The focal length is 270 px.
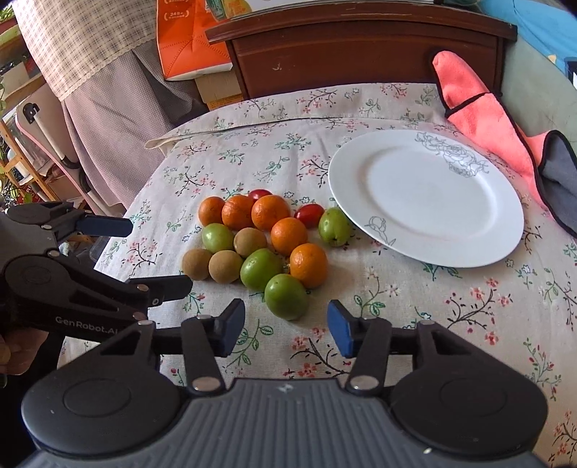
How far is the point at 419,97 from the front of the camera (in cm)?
32.8

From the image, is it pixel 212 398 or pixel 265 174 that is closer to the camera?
pixel 212 398

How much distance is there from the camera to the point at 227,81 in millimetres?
504

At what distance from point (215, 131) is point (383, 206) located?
32.0 centimetres

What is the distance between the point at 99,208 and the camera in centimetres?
69.8

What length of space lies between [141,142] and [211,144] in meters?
0.28

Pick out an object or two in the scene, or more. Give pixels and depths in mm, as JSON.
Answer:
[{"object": "plate", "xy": [426, 198], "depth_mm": 226}]

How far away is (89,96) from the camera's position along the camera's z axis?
0.42m

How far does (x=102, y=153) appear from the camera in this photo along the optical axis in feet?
1.72

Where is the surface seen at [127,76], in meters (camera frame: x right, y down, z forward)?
(-0.337, -0.357, 0.421)

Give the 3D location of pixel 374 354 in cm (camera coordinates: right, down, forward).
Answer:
(2.6, 3.2, 7.0)

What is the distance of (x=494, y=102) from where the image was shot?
247 mm

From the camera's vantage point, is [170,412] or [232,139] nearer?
[170,412]

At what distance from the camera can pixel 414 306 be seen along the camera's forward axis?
170mm

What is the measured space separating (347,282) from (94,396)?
17.4 cm

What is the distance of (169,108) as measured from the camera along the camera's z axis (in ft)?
1.72

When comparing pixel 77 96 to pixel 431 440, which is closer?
pixel 431 440

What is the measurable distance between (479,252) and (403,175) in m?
0.12
